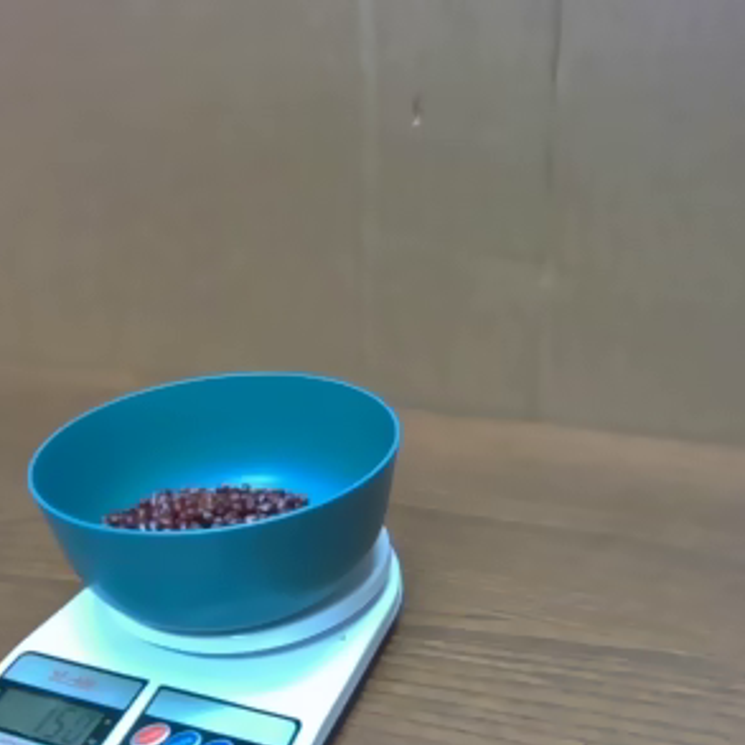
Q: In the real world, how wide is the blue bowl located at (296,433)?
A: Approximately 136 millimetres.
